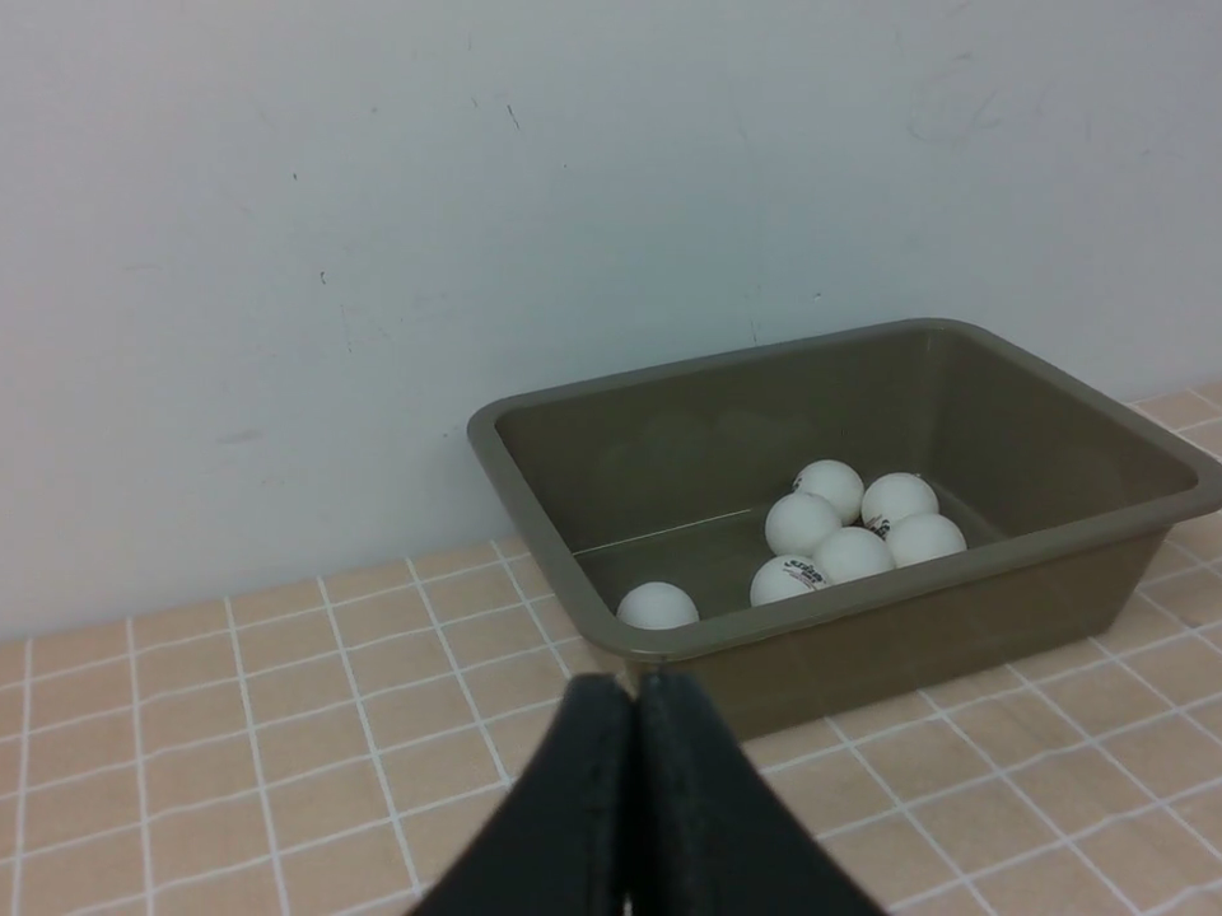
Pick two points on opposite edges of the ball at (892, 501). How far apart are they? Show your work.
Real span ≈ 3.9 cm
Edge pixels: (862, 517), (928, 484)
Span in pixels = √((928 - 862)² + (517 - 484)²) = 74 px
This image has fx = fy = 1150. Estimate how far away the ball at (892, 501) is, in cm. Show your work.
Depth = focal length × real span / span in pixels = 1150 × 3.9 / 74 = 60.6 cm
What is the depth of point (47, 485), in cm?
56.7
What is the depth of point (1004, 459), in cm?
64.2
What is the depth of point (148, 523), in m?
0.595
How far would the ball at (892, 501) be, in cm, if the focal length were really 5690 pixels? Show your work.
Depth = focal length × real span / span in pixels = 5690 × 3.9 / 74 = 299.9 cm
